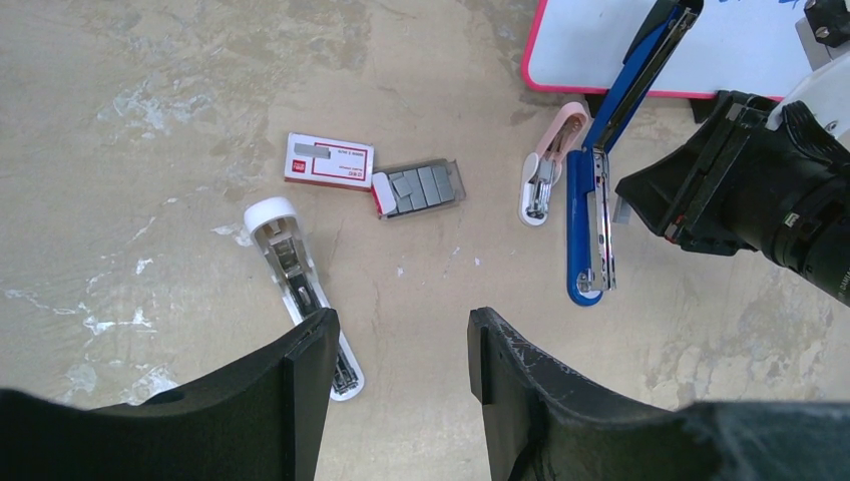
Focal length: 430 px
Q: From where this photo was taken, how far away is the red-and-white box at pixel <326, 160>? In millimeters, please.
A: 344 millimeters
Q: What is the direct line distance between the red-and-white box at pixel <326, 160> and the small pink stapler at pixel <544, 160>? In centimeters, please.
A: 20 centimeters
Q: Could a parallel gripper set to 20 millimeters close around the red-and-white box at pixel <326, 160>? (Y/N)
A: N
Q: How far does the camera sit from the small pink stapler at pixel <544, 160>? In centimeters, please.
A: 40 centimeters
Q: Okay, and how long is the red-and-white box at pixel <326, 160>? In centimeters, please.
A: 7 centimeters
